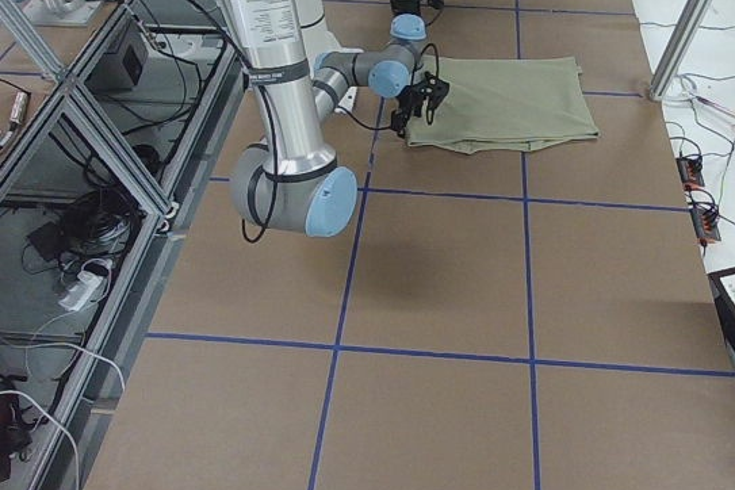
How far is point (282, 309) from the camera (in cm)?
106.9
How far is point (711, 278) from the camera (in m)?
1.149
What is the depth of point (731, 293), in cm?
112.9
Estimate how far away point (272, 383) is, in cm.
98.1
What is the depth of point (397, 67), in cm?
104.3
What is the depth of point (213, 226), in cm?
118.8
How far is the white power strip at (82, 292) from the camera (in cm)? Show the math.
True size: about 16.2 cm
Edge pixels: (69, 310), (94, 274)
Size in the image = sqrt((94 - 69)^2 + (310 - 274)^2) = 44 px
Focal length: about 500 px
Depth = focal length * true size / size in the image = 500 * 16.2 / 44 = 184.1 cm
